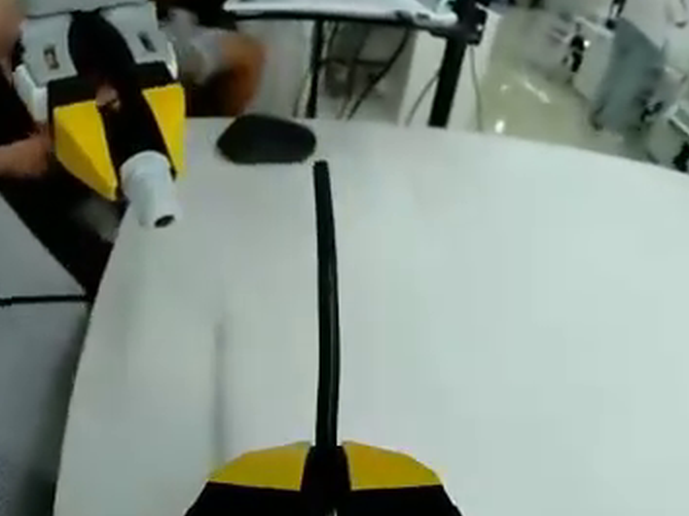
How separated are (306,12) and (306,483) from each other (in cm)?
44.4

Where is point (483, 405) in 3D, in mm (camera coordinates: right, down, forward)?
(93, 97, 249)

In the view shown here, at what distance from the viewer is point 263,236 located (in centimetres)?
33.1

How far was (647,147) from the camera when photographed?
123.02 inches

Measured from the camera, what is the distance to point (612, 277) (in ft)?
1.200

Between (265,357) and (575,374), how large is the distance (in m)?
0.232

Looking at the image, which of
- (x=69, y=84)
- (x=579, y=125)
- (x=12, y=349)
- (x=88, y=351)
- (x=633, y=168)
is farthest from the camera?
(x=579, y=125)

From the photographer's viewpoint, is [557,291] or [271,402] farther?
[557,291]

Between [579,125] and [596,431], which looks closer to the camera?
[596,431]

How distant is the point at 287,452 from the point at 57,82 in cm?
18.1

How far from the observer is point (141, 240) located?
0.305 metres

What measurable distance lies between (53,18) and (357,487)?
0.833ft

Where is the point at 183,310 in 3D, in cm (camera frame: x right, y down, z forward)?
(-10.9, 3.7, 26.6)

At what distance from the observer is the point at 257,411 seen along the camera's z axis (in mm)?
226

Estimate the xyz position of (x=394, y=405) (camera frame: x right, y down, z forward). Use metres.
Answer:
(0.032, 0.091, 0.243)

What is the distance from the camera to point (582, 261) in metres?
0.376

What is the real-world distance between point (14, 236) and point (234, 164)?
23.5 cm

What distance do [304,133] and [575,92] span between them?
457.3 cm

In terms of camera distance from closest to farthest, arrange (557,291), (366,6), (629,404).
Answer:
(629,404) < (557,291) < (366,6)

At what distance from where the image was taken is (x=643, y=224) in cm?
45.8

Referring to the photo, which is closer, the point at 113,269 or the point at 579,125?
the point at 113,269

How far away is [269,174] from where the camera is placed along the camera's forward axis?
394 mm

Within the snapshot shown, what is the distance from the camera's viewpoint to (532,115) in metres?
3.084
